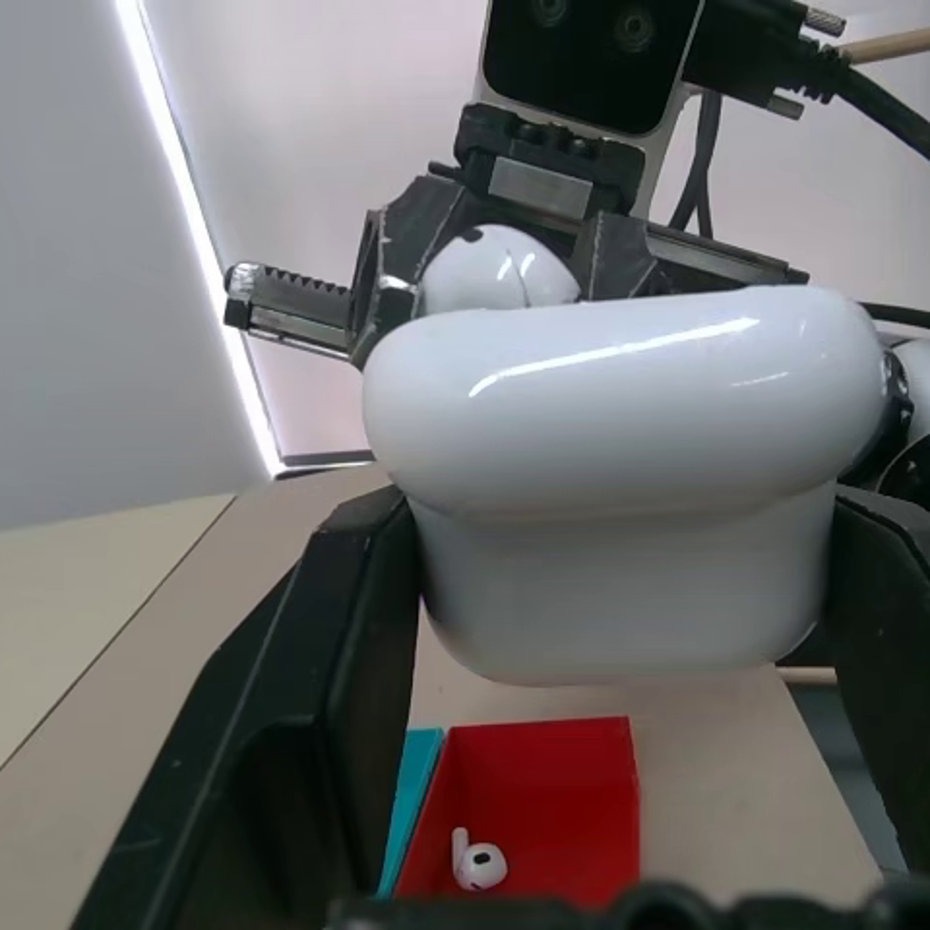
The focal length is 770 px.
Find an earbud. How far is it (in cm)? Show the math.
Pixel: (479, 867)
Opposite edges: (452, 859), (504, 859)
Apparent size = 504 - 452 = 52 px
Physical size ~ 1.9 cm
Depth = focal length * physical size / apparent size = 770 * 1.9 / 52 = 28.1 cm
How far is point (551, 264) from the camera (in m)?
0.115
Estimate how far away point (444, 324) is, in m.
0.078
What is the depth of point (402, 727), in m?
0.085
